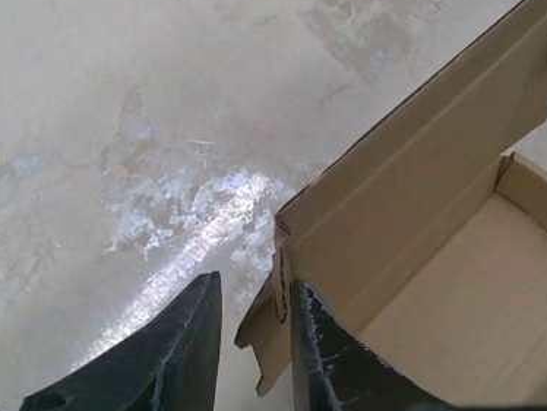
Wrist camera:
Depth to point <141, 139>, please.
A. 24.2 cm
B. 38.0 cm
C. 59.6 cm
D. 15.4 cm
B. 38.0 cm
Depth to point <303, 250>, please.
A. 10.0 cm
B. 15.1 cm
B. 15.1 cm
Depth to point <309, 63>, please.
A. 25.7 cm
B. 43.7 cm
B. 43.7 cm
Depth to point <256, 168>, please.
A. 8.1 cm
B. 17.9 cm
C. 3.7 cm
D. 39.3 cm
D. 39.3 cm
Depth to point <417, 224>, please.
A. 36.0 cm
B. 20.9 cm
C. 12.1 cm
B. 20.9 cm
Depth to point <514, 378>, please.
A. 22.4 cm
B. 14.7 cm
A. 22.4 cm
